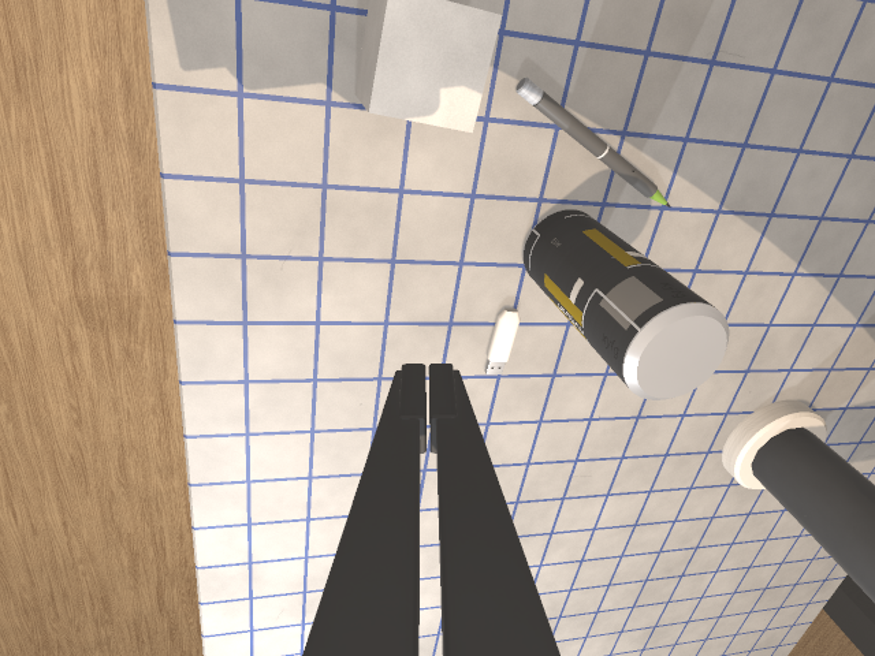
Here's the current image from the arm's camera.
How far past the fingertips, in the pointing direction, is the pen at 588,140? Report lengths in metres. 0.211 metres
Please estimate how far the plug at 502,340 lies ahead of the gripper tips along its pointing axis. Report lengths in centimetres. 20.7 centimetres
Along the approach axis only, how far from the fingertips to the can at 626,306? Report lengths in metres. 0.106 metres
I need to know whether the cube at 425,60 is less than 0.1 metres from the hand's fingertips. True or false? false
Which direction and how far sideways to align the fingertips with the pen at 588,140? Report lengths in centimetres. right by 9.4 centimetres
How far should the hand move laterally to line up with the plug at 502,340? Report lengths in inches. right by 2.1 inches
